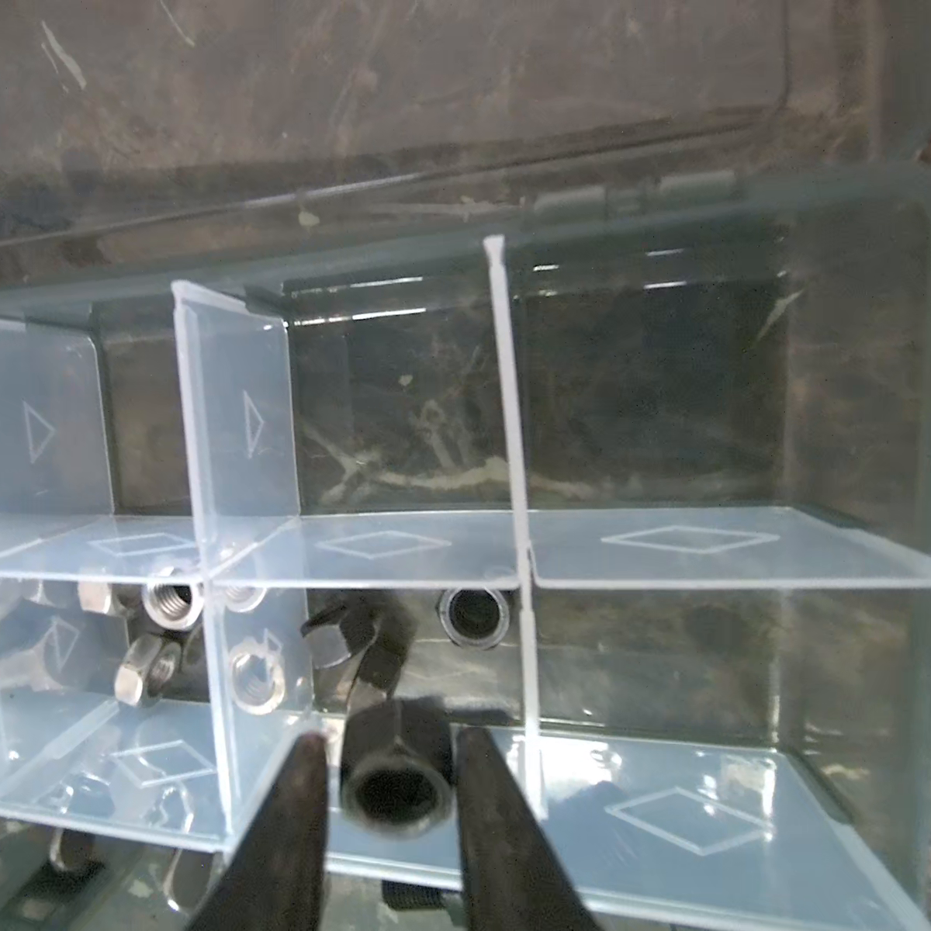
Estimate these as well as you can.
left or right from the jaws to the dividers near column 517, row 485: right
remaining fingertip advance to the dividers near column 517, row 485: 2.7 cm
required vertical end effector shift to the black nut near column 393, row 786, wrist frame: down by 0.6 cm
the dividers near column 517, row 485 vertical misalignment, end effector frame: up by 3.9 cm
